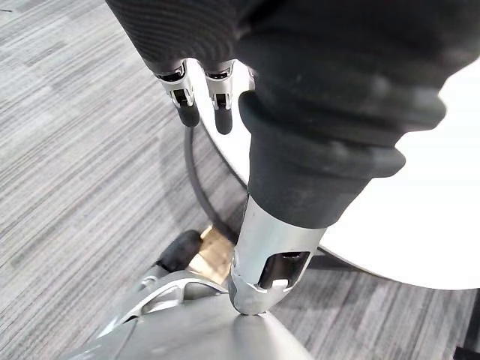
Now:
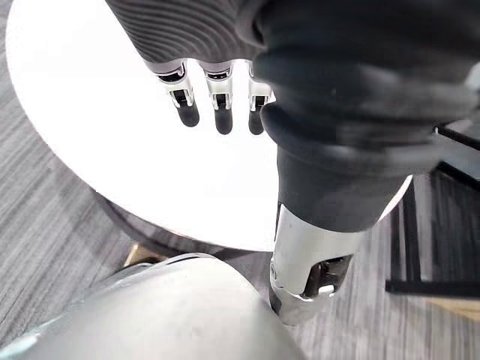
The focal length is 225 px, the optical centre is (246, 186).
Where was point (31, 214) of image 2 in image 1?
[136, 172]
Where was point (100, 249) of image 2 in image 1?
[182, 219]
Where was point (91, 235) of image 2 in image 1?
[177, 205]
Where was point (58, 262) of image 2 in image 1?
[147, 219]
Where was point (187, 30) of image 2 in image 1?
on the gripper
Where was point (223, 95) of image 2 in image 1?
on the gripper
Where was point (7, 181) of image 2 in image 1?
[123, 140]
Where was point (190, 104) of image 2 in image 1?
on the gripper
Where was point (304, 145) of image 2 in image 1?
on the gripper
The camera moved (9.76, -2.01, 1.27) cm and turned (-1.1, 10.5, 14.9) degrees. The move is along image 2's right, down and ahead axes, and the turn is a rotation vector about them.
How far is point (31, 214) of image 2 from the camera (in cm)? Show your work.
Match in image 1: (136, 172)
Lens distortion: small
Without the rotation = (136, 172) rotated by (1.1, -10.5, -14.9) degrees = (79, 204)
Disparity in x = 79 - 31 = 48 px
Pixels from centre = 79 - 246 = -167 px
Depth = (focal length · move right - pixels from centre · move ahead) / disparity = (225 · 9.76 - (-167) · 1.27) / 48 = (2196 - (-212.09)) / 48 = 2408.09 / 48 = 50.2 cm
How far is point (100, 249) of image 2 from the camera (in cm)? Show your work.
Match in image 1: (182, 219)
Lens distortion: small
Without the rotation = (182, 219) rotated by (1.1, -10.5, -14.9) degrees = (146, 239)
Disparity in x = 146 - 100 = 46 px
Pixels from centre = 146 - 246 = -100 px
Depth = (focal length · move right - pixels from centre · move ahead) / disparity = (225 · 9.76 - (-100) · 1.27) / 46 = (2196 - (-127)) / 46 = 2323 / 46 = 50.5 cm
